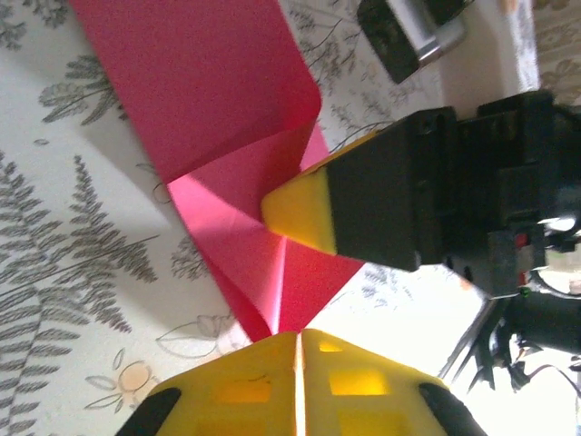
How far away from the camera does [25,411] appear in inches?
4.09

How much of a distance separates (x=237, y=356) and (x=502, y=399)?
17.33 inches

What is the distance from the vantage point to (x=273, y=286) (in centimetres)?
15.9

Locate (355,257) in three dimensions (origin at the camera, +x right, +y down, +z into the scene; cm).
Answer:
(2.4, 1.5, 14.0)

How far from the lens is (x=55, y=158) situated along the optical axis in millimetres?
110

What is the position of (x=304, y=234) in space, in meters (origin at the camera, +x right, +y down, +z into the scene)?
(0.004, 0.007, 0.146)

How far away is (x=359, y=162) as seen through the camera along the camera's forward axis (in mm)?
135

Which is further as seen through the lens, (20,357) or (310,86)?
(310,86)

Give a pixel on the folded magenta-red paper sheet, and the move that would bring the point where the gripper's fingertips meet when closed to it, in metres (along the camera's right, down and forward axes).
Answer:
[227, 109], offset (-0.030, -0.081, 0.058)

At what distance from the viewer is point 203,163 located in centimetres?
14.4

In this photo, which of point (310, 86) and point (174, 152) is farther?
point (310, 86)

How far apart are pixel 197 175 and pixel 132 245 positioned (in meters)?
0.035

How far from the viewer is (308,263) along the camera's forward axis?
18.2 cm

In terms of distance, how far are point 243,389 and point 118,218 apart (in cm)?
7.8

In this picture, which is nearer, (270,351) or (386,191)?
(270,351)

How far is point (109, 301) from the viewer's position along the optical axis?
120mm

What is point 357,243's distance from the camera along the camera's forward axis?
5.47 inches

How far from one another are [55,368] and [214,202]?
76 mm
